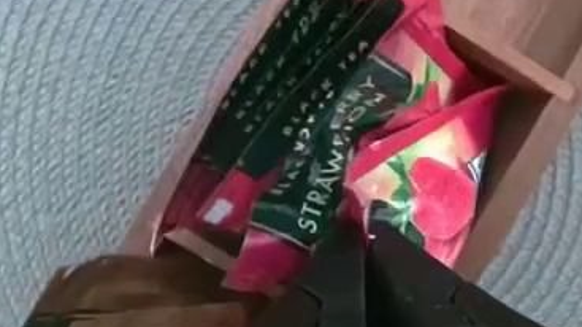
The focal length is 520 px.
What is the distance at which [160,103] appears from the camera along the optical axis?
6.74 inches

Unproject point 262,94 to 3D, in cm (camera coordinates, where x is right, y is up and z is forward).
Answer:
(-0.6, 1.5, 11.1)

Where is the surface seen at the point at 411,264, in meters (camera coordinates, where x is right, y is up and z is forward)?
(0.019, -0.016, 0.082)

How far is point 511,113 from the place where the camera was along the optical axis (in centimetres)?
12.1

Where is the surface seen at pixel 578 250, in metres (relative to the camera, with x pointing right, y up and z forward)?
(0.100, -0.030, 0.176)

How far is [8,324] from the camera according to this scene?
174 mm

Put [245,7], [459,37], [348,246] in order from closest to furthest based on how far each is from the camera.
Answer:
1. [348,246]
2. [459,37]
3. [245,7]

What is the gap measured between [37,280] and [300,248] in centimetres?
11.3

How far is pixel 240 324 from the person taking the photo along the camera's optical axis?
97mm

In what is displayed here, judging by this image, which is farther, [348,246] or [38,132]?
[38,132]

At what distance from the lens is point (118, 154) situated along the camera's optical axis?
17.2 cm

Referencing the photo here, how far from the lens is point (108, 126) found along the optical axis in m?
0.17

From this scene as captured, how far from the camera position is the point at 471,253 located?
0.12 metres

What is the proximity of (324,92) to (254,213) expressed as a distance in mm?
29

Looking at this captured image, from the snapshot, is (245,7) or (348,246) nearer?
(348,246)

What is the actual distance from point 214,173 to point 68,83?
0.280 feet

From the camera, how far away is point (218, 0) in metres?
0.17

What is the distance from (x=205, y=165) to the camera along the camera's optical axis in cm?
11.3

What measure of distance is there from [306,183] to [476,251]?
4.4cm

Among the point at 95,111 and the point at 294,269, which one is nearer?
the point at 294,269

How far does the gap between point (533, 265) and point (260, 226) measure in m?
0.12

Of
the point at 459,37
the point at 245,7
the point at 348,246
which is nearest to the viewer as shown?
the point at 348,246
